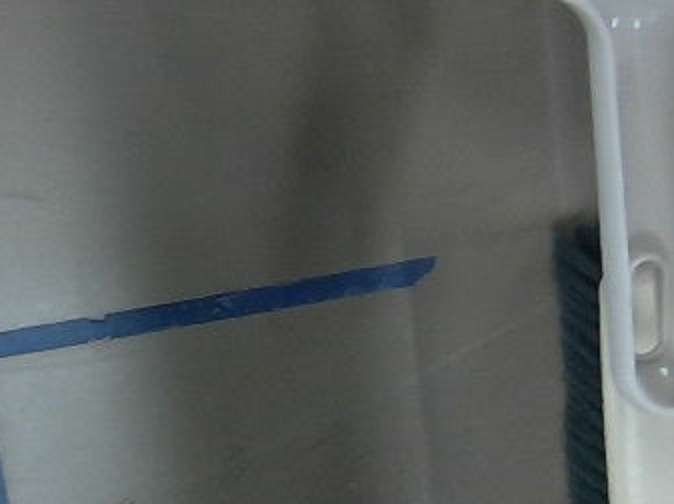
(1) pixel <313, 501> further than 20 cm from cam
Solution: Yes
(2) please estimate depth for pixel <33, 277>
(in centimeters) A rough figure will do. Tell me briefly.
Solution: In camera coordinates, pixel <33, 277> has a depth of 35 cm.
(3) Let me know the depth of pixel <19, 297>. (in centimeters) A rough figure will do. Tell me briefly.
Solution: Pixel <19, 297> is at a depth of 35 cm.
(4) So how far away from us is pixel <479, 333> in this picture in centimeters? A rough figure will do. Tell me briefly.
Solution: The camera is separated from pixel <479, 333> by 38 cm.
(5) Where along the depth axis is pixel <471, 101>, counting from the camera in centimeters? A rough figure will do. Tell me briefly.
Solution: Looking through the camera, pixel <471, 101> is about 36 cm away.
